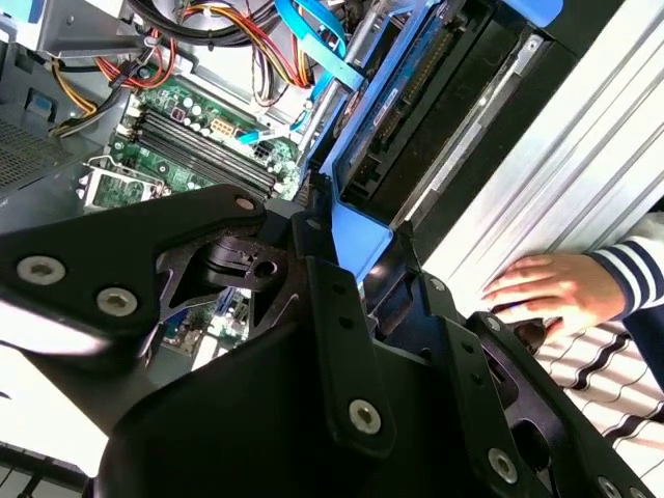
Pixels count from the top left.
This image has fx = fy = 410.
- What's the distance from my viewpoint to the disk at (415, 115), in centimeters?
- 13.5 centimeters
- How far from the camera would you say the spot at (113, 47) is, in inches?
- 11.2 inches
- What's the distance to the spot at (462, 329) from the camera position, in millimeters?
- 99 millimeters
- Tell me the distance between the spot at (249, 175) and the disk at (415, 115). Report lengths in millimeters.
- 277 millimeters
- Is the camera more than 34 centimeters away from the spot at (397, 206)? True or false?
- false
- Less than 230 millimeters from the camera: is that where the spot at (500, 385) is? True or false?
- true
